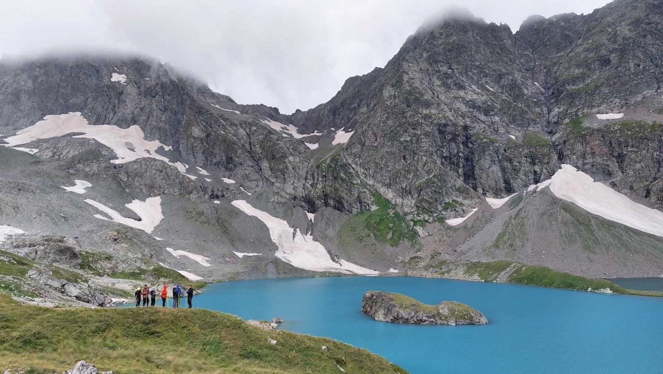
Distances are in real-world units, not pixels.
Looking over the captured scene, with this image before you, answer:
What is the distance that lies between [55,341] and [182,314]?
7248 millimetres

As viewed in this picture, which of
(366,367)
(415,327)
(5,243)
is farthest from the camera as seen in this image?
(5,243)

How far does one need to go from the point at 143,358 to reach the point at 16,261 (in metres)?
53.7

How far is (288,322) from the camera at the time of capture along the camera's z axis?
55.1 metres

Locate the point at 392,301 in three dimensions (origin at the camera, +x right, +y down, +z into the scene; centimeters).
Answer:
(1022, 1905, 5959)

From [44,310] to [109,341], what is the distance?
4.78m

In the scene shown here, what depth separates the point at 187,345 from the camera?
2205 cm

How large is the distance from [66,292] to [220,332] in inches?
1227

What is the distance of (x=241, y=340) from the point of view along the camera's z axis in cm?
2408

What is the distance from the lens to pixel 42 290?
38938 millimetres

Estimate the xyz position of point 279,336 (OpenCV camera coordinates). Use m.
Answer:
(-3.84, 11.11, 26.56)

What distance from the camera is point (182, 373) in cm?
1767

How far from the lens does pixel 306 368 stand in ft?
78.7

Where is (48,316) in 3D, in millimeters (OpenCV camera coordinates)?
(-16197, 7394, 20391)

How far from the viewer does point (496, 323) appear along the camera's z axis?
54750 mm

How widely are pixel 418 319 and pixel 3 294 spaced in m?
50.2

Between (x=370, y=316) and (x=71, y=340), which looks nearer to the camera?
(x=71, y=340)

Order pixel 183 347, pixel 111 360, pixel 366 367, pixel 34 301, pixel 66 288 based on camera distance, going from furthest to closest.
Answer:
pixel 66 288 > pixel 34 301 > pixel 366 367 > pixel 183 347 > pixel 111 360

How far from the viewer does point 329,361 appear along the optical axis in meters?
26.0

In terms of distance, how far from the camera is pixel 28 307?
2089cm

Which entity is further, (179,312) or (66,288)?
(66,288)

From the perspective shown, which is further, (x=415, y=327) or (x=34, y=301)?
(x=415, y=327)

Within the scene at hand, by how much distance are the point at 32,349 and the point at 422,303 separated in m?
56.9
